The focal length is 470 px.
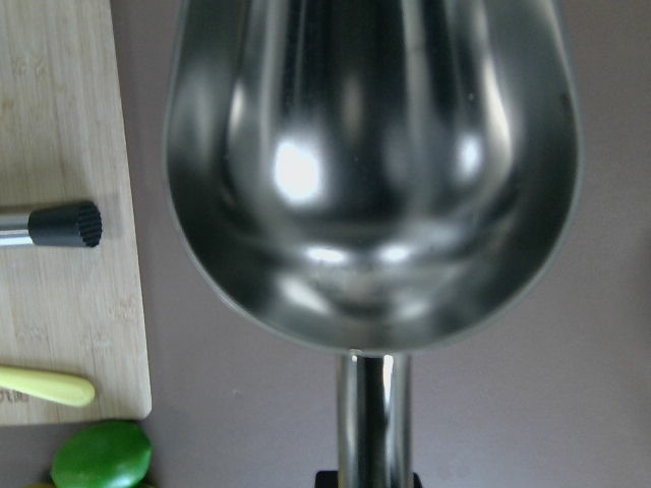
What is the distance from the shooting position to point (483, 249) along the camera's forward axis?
4.99 inches

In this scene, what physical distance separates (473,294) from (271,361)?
10.43 inches

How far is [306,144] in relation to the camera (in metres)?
0.128

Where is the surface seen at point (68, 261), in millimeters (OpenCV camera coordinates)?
(-180, 13, 329)

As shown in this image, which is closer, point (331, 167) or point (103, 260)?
point (331, 167)

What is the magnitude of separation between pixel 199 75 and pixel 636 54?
1.137 ft

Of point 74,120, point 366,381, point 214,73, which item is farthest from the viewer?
point 74,120

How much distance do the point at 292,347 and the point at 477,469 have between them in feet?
0.603

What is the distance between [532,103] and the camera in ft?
0.434

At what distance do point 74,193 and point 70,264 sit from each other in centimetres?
5.0

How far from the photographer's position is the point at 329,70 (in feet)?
0.421

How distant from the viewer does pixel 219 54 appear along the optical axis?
0.129m

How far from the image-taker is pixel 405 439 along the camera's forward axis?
4.33 inches

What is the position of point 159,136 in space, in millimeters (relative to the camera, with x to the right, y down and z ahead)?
(-119, -75, 334)

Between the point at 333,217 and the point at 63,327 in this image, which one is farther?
the point at 63,327

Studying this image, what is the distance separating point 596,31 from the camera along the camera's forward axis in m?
0.336

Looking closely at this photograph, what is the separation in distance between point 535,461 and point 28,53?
0.483 metres

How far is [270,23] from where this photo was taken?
128 mm

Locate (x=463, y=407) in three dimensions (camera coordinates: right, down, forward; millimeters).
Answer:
(109, 131, 375)

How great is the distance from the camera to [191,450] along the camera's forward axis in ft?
1.217

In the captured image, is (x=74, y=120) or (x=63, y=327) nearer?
(x=74, y=120)

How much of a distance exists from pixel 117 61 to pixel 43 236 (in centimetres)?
13.0

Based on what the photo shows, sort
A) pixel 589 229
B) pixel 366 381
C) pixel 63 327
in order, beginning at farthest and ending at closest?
pixel 589 229 → pixel 63 327 → pixel 366 381
